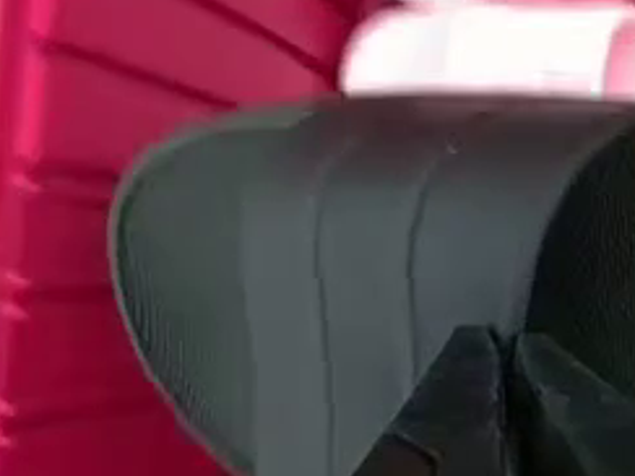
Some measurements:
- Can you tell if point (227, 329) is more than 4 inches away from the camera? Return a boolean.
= True
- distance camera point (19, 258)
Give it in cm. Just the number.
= 22.9
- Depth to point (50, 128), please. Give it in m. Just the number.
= 0.234
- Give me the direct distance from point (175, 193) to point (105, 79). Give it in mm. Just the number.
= 66
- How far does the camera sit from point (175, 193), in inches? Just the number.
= 8.0
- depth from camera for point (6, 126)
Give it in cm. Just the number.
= 22.3
